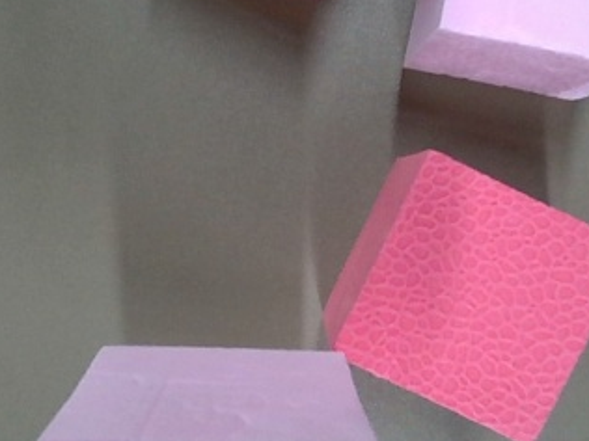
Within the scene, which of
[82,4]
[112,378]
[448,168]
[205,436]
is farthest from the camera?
[82,4]

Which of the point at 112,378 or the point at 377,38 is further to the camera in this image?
the point at 377,38

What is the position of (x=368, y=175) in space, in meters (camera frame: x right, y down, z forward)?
(0.025, -0.015, 0.249)

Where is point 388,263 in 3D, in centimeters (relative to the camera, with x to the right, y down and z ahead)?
(2.4, 1.1, 19.0)

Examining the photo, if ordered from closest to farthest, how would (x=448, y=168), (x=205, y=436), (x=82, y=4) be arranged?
(x=205, y=436) → (x=448, y=168) → (x=82, y=4)

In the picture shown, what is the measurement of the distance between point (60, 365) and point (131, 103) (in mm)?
96

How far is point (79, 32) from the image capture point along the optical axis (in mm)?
246

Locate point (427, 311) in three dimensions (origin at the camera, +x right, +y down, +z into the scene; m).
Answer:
(0.035, 0.024, 0.190)

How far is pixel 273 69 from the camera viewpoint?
24.7 cm

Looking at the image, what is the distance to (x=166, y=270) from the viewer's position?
251mm

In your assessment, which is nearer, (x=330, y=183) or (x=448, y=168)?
(x=448, y=168)

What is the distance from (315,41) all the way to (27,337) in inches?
5.70

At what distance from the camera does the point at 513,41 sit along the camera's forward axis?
19.0cm

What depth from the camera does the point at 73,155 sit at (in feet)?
0.815

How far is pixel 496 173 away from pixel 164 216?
0.115m

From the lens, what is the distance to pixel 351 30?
247 mm

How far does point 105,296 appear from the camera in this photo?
25.1 centimetres

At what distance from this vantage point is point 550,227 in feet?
0.620

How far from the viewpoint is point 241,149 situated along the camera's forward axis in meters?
0.249

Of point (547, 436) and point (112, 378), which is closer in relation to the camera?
point (112, 378)

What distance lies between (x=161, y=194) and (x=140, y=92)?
0.036 m

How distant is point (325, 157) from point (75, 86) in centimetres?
9.0

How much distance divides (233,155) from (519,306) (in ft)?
0.355
